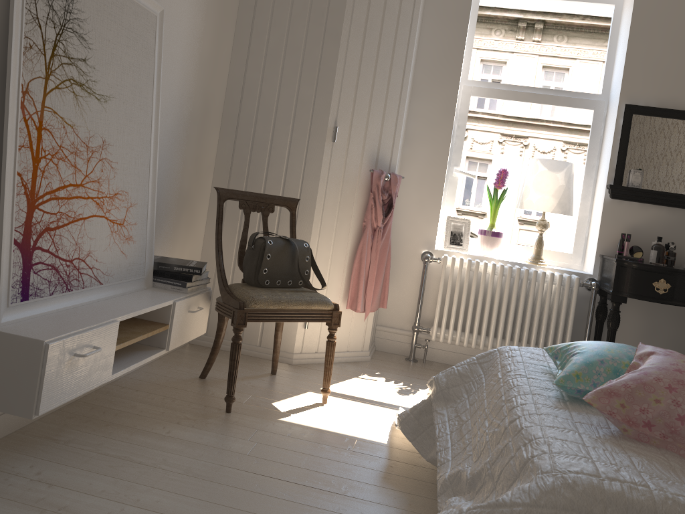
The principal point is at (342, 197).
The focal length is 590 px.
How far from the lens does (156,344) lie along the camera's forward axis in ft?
7.49

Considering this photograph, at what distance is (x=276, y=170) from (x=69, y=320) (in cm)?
162

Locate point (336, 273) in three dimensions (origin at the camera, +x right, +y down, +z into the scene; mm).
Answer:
(-32, 426, 3313)

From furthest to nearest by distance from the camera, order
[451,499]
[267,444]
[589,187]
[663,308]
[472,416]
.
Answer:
[589,187] > [663,308] > [267,444] > [472,416] > [451,499]

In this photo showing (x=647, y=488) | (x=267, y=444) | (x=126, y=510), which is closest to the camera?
(x=647, y=488)

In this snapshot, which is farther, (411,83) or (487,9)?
(487,9)

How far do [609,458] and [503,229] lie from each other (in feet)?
9.24

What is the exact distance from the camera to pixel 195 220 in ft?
10.4

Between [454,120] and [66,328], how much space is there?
282 centimetres

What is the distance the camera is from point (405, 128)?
3.73 metres

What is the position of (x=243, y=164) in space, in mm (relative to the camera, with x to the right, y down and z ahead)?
(-547, -181, 3274)

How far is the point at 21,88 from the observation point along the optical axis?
1675mm

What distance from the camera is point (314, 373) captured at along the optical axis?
10.1 ft

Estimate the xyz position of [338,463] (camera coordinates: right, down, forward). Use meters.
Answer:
(-0.02, 0.94, 2.09)

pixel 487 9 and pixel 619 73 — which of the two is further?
pixel 487 9

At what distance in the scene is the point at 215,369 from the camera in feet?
9.57

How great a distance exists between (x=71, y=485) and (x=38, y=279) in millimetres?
601

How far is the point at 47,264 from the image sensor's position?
1.81 meters

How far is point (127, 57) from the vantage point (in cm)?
221

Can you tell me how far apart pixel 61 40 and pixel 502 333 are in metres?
2.76

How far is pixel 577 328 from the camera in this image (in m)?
3.56

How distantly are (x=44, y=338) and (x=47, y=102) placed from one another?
27.6 inches

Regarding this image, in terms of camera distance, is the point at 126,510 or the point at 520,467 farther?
the point at 126,510
